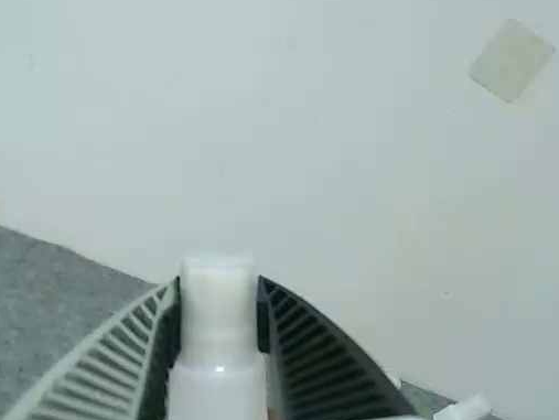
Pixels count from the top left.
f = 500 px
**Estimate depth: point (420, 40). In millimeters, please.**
Its depth is about 451 millimeters.

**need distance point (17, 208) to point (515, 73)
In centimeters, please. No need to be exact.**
Approximately 50 centimeters.

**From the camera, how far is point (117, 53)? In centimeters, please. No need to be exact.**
43 centimeters, roughly.

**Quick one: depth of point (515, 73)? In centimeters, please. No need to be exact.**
It's roughly 48 centimeters from the lens.

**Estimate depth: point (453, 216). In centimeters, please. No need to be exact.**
Looks like 53 centimeters.

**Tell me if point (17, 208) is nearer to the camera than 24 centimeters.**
No.

